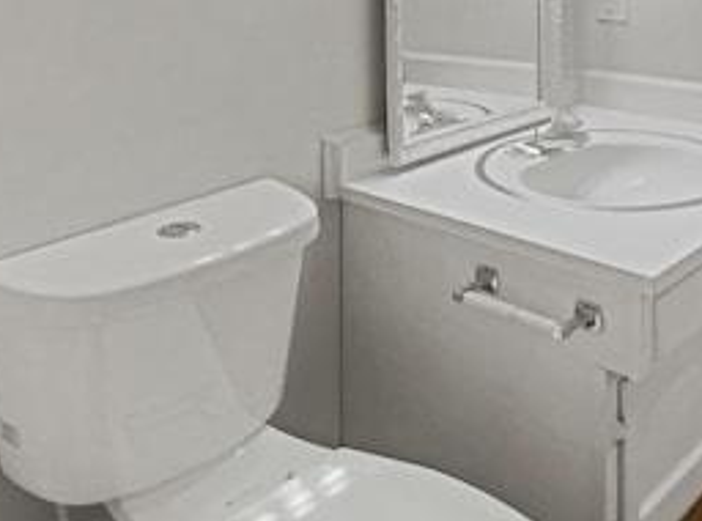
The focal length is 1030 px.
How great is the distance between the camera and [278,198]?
162 cm

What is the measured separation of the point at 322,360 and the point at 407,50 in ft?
2.03

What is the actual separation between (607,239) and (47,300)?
2.82 feet

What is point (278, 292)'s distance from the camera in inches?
60.4

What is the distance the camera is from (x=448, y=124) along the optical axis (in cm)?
214

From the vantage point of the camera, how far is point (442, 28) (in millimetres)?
2075

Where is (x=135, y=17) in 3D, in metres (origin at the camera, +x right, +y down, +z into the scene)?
(-0.32, -0.36, 1.55)

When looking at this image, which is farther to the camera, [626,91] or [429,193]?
[626,91]

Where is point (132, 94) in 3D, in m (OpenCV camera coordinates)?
(-0.33, -0.25, 1.56)

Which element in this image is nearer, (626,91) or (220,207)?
(220,207)

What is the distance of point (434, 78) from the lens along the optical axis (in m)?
2.08

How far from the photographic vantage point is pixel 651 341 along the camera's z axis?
153 cm

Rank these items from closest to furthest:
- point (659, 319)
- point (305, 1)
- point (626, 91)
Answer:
point (659, 319) → point (305, 1) → point (626, 91)

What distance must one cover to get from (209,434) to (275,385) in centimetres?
14

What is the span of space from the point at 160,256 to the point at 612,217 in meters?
0.77

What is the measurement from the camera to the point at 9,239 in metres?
1.45

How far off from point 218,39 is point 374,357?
0.67 m

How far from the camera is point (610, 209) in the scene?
1.77 metres

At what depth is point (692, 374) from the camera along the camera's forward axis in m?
1.85

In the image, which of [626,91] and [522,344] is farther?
[626,91]

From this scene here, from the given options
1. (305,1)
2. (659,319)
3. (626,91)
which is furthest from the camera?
(626,91)

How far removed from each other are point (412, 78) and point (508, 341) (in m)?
0.58

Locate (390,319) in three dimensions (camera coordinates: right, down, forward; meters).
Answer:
(0.07, 0.11, 1.92)
